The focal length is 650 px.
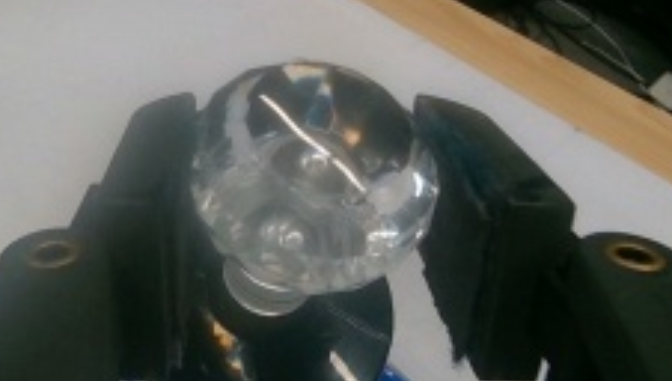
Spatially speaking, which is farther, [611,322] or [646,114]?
[646,114]

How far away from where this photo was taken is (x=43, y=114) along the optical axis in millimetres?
350

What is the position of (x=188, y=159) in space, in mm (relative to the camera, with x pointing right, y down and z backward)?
(-20, -4, -87)

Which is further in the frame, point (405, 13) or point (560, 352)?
point (405, 13)

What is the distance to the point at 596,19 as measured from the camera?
1945 millimetres

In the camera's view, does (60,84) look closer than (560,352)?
No

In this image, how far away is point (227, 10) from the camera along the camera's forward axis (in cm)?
45.5

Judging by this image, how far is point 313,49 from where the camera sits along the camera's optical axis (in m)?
0.44

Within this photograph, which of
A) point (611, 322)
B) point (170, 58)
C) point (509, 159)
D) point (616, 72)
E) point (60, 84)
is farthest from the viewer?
point (616, 72)

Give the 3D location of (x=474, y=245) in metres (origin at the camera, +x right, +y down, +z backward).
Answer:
(0.017, 0.007, -0.083)

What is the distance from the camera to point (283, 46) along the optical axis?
43.6cm

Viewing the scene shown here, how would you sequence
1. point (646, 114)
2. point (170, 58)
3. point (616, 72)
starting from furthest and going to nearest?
1. point (616, 72)
2. point (646, 114)
3. point (170, 58)

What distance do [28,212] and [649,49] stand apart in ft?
6.17

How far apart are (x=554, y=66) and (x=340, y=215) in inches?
17.93

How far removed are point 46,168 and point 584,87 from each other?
37.0 centimetres

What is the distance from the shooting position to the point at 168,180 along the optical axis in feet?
0.26

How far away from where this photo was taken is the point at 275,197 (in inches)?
3.26

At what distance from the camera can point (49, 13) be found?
16.54 inches

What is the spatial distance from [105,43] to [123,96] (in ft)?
0.20

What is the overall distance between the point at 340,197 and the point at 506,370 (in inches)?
1.19

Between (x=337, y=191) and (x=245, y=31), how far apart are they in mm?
379

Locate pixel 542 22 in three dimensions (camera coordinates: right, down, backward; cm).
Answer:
(58.0, -48.0, -188.5)

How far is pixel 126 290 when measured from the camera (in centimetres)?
7.6
